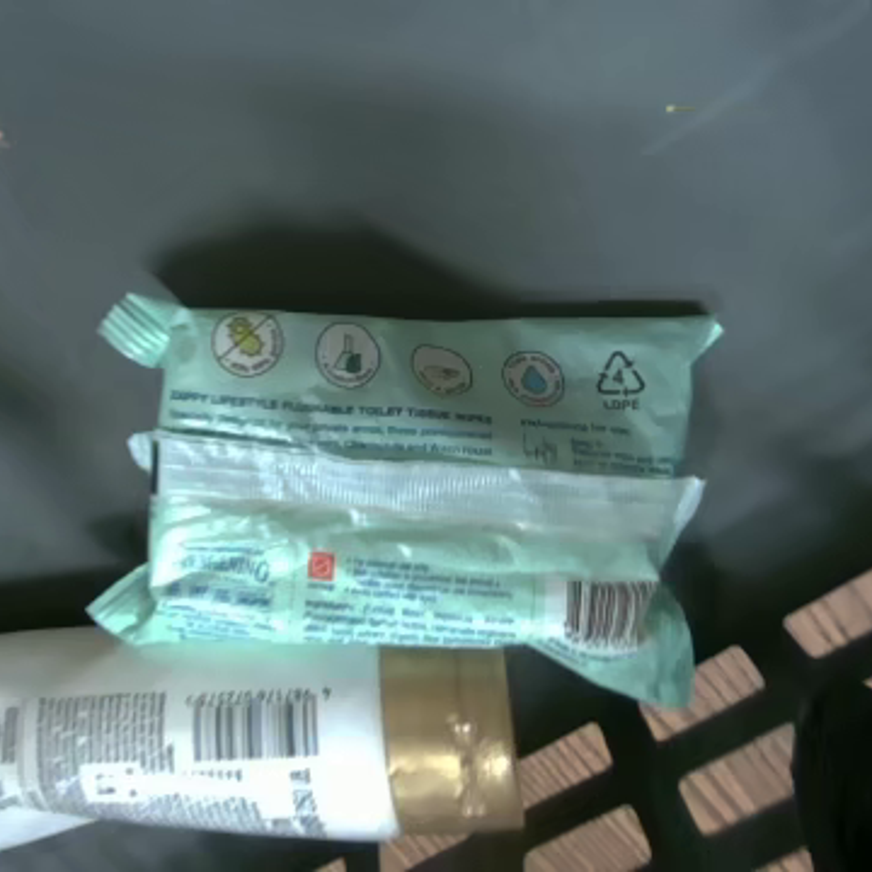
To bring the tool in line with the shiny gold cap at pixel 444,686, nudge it right.
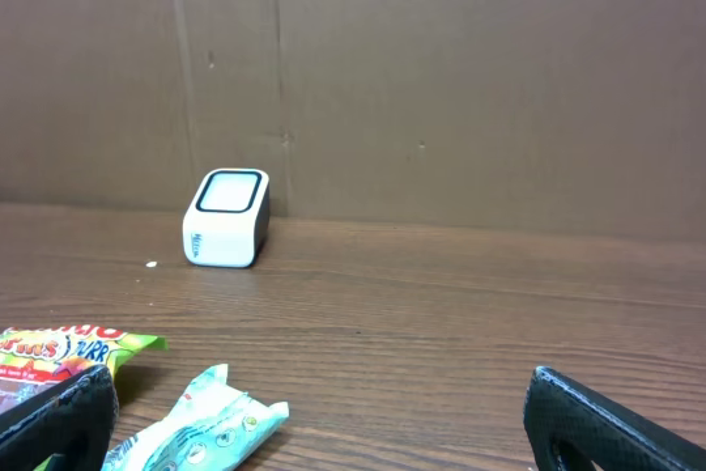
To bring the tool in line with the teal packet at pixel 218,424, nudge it left.
